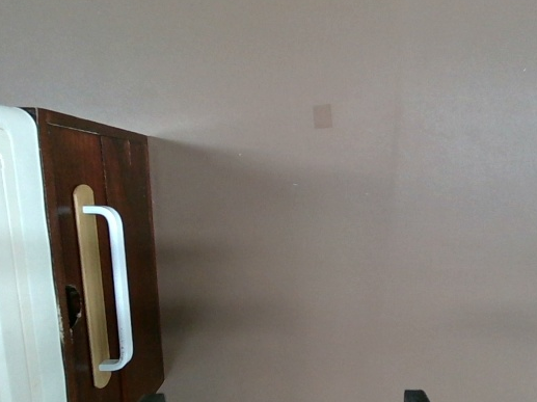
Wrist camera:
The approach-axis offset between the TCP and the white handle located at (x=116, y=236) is 0.237 meters.
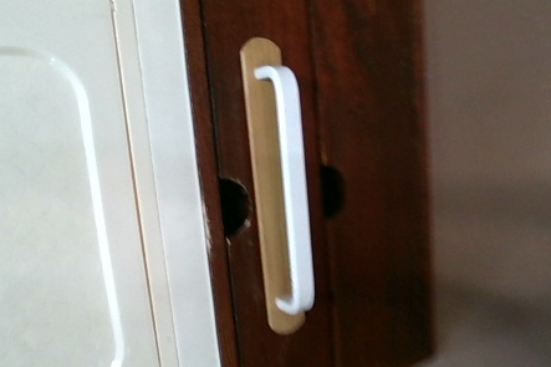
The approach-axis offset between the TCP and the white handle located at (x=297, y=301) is 0.158 meters.
